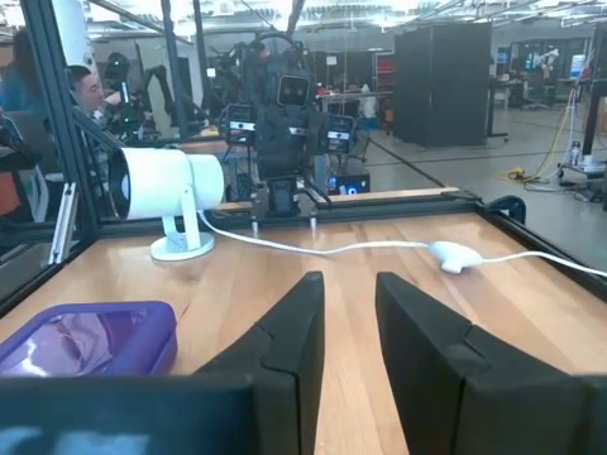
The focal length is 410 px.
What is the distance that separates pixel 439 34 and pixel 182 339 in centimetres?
518.8

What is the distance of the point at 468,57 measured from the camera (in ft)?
15.768

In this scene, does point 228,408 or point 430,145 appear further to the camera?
point 430,145

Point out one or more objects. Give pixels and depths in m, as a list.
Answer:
- box (65,348): 0.355 m

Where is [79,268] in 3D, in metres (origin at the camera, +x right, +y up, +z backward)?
(-0.341, -0.063, -0.635)

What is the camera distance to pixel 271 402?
1.68 inches

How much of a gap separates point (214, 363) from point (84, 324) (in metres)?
0.375

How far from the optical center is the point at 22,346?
1.140 ft

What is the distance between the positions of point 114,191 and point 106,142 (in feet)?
0.444

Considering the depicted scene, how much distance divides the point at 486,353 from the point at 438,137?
5.385 metres

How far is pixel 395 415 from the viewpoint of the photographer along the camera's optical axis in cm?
32.0

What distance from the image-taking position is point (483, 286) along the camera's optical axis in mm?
505

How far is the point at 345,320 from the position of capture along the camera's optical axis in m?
0.453

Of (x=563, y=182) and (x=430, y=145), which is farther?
(x=430, y=145)

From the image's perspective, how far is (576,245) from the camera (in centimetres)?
269.6

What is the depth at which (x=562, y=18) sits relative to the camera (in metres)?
4.706

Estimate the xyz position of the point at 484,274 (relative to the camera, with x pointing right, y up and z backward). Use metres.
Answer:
(0.238, -0.062, -0.534)

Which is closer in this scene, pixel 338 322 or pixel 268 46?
pixel 338 322
